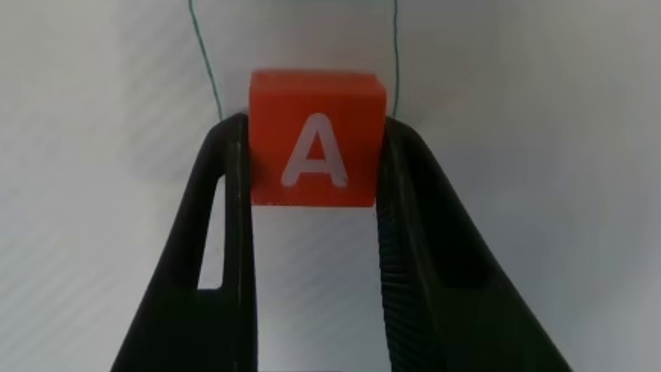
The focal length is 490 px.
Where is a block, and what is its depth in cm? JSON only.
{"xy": [317, 109], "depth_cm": 10.7}
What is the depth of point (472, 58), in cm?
11.9
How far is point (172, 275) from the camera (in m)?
0.081
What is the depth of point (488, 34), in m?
0.117
